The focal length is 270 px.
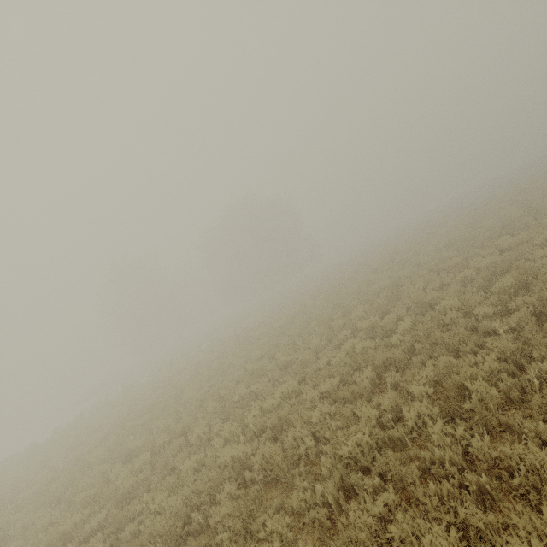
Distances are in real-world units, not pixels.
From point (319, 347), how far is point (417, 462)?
23.2 ft

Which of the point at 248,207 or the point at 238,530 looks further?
the point at 248,207

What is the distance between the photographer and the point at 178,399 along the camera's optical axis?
1415 centimetres

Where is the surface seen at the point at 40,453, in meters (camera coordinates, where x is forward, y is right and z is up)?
(18.34, -15.62, -12.07)

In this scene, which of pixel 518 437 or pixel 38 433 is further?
pixel 38 433

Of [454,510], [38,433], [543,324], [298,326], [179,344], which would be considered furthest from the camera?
[179,344]

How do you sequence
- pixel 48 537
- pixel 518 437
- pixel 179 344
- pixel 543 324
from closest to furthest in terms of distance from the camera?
pixel 518 437 < pixel 543 324 < pixel 48 537 < pixel 179 344

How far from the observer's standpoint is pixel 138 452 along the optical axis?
9188mm

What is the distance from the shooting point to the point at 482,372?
4688 millimetres

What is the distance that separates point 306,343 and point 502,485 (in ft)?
29.8

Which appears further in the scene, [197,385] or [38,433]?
[38,433]

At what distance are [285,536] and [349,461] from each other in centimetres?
144

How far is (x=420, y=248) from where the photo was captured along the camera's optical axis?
20047mm

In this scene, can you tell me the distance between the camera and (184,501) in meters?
5.94

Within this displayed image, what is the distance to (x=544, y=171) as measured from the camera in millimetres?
25891

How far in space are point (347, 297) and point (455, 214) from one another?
19467 mm

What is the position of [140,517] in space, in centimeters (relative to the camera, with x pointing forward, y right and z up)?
(631, -307, -563)

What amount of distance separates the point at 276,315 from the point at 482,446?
19892 mm
